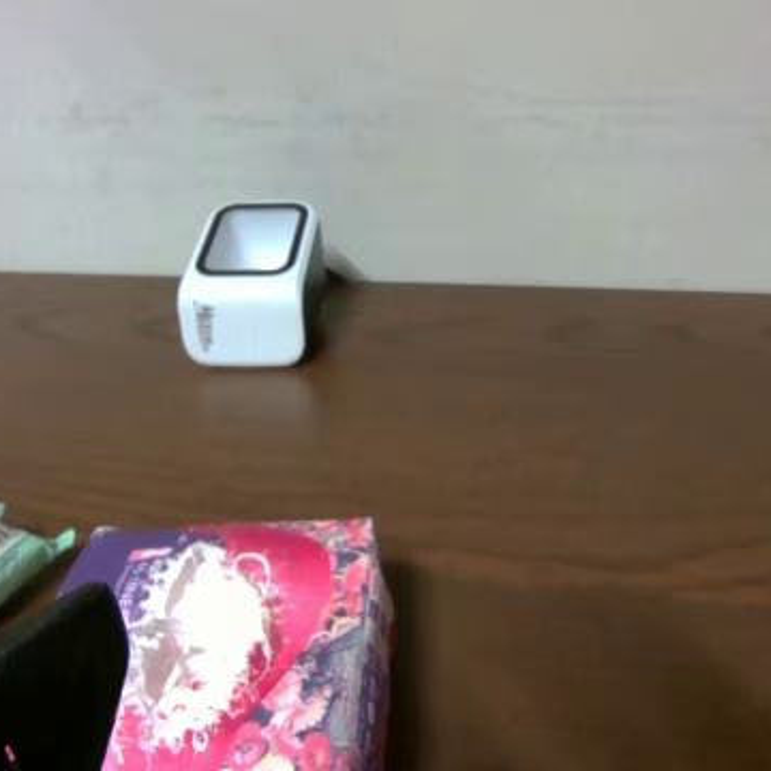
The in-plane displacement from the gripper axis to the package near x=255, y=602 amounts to 71 millimeters to the left and 98 millimeters down.
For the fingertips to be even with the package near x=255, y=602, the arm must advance 114 millimeters.
